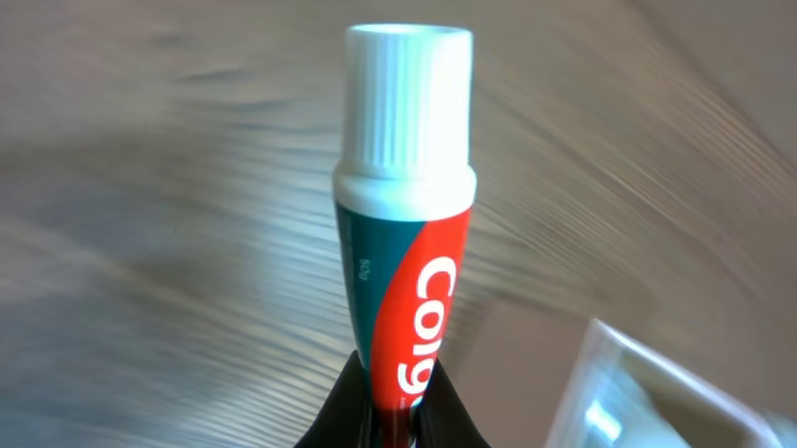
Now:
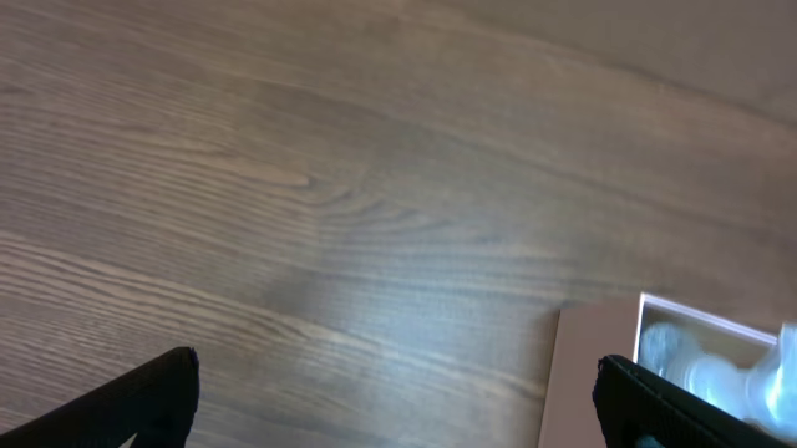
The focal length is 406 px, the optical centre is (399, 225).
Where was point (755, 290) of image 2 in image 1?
[676, 303]
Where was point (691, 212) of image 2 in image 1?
[650, 208]
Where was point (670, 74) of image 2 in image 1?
[683, 35]
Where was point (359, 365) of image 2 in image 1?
[200, 337]
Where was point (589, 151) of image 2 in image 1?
[573, 105]
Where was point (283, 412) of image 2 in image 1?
[56, 397]
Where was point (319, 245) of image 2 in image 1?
[166, 145]
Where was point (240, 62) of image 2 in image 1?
out of view
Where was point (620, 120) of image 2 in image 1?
[617, 75]
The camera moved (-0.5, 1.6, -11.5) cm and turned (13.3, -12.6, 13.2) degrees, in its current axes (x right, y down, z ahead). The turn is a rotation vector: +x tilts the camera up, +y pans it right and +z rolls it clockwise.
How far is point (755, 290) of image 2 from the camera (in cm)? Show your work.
Match in image 1: (676, 303)
Lens distortion: small
Without the rotation = (676, 303) rotated by (-13.3, 12.6, -13.2) degrees = (886, 337)
Parallax in x = 886 - 755 = 131 px
Pixels from centre = 886 - 399 = 487 px
Depth = (focal length * move right - pixels from centre * move ahead) / parallax = (406 * (-0.5) - 487 * (-11.5)) / 131 = (-203 - (-5600.5)) / 131 = 5397.5 / 131 = 41.2 cm
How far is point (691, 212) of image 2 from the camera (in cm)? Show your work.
Match in image 1: (650, 208)
Lens distortion: small
Without the rotation = (650, 208) rotated by (-13.3, 12.6, -13.2) degrees = (793, 228)
Parallax in x = 793 - 691 = 102 px
Pixels from centre = 793 - 399 = 394 px
Depth = (focal length * move right - pixels from centre * move ahead) / parallax = (406 * (-0.5) - 394 * (-11.5)) / 102 = (-203 - (-4531)) / 102 = 4328 / 102 = 42.4 cm
